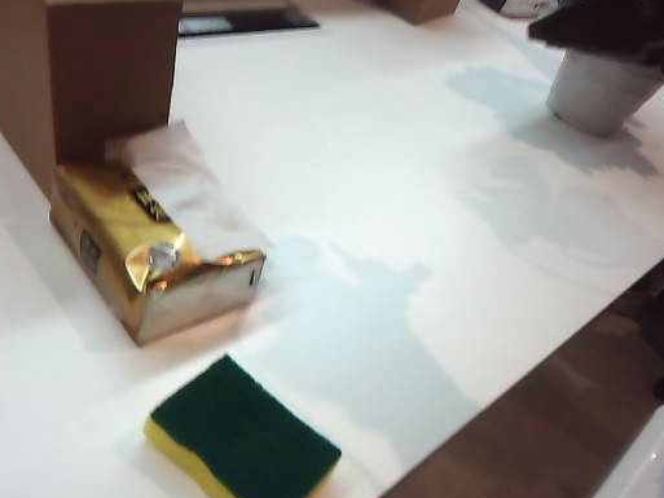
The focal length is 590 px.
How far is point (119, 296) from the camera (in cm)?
39.8
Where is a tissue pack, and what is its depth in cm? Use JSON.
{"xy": [150, 246], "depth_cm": 39.2}
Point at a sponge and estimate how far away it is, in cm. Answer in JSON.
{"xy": [243, 446], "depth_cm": 35.1}
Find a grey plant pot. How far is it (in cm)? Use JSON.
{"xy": [603, 84], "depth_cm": 83.8}
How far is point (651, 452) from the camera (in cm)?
49.3
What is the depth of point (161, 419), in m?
0.345
